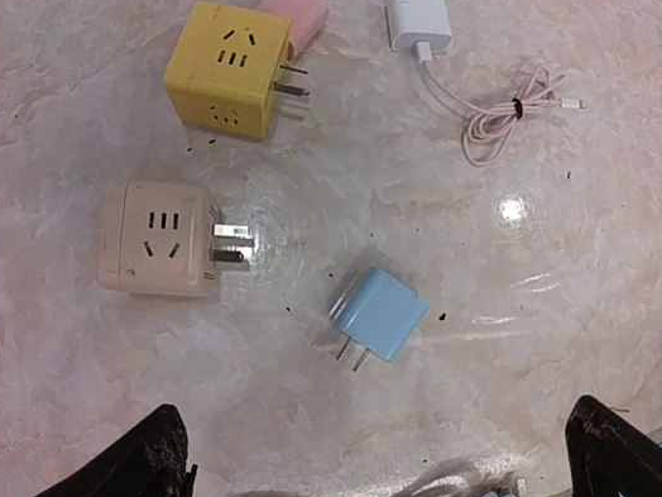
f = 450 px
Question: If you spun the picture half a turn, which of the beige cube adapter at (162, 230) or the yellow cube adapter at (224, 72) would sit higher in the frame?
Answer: the beige cube adapter

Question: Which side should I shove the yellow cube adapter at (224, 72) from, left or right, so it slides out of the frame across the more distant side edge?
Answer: left

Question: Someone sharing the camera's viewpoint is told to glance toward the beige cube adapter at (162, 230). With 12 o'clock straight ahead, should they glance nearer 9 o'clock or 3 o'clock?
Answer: 9 o'clock

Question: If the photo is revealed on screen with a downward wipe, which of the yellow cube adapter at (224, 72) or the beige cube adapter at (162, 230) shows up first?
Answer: the yellow cube adapter

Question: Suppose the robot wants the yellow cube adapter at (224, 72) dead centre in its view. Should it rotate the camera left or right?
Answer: left

